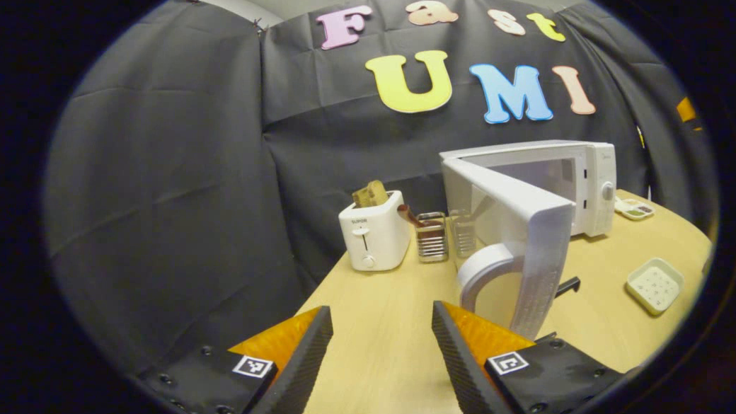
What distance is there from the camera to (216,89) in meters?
0.62

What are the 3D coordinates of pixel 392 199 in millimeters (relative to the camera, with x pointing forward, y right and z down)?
(587, 64, -21)

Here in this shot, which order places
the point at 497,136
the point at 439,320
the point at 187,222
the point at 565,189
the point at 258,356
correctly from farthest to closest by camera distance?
the point at 497,136, the point at 187,222, the point at 565,189, the point at 439,320, the point at 258,356

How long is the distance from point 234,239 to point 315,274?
45.5 cm

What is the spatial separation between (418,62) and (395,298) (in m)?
1.00

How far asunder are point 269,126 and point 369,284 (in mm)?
831

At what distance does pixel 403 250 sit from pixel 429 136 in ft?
1.72

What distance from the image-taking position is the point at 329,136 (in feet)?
2.81

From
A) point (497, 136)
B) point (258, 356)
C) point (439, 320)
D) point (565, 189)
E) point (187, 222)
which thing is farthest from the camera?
point (497, 136)

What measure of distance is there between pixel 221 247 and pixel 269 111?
669 mm

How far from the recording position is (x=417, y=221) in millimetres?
505

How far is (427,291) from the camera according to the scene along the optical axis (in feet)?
1.39

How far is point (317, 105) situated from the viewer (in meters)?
0.84

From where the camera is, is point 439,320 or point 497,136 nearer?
point 439,320

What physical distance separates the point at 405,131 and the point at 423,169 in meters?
0.18

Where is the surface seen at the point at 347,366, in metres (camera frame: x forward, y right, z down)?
(0.256, -0.033, 0.269)

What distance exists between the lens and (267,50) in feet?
2.68

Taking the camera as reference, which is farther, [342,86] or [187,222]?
[342,86]

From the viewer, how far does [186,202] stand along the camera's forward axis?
21.49 inches

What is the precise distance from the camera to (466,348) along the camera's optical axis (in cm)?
7.9

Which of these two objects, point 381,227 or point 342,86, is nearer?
point 381,227

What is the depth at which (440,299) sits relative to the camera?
38.6 centimetres

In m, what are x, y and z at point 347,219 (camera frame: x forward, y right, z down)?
(0.519, -0.047, 0.032)
